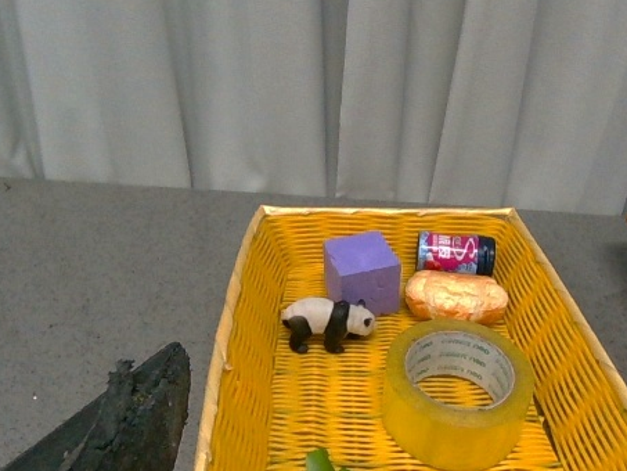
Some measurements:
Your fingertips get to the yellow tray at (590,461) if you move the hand 15 cm right, 24 cm down and 18 cm forward.
